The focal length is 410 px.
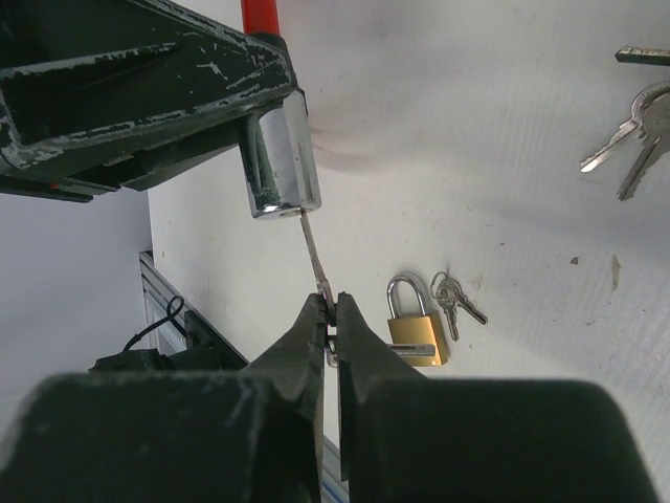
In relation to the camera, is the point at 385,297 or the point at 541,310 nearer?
the point at 541,310

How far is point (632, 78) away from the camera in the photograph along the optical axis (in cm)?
15.7

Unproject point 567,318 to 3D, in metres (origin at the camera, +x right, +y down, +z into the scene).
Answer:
(0.110, 0.030, 0.193)

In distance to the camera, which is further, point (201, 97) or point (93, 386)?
point (201, 97)

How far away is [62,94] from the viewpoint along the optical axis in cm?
11.7

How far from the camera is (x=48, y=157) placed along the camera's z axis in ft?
0.365

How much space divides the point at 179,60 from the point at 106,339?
2.456 feet

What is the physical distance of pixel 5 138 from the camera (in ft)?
0.349

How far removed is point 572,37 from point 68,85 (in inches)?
7.46

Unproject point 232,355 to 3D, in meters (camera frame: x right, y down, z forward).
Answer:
(-0.124, 0.121, 0.486)

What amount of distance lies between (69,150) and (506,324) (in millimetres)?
207

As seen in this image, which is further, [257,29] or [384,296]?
[384,296]

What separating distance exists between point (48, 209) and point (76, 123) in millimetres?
611

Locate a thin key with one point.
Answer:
(314, 259)

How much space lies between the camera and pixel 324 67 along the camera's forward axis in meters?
0.285

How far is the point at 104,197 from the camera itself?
2.153 ft

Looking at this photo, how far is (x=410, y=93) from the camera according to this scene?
23.6 centimetres

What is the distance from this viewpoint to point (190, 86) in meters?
0.122
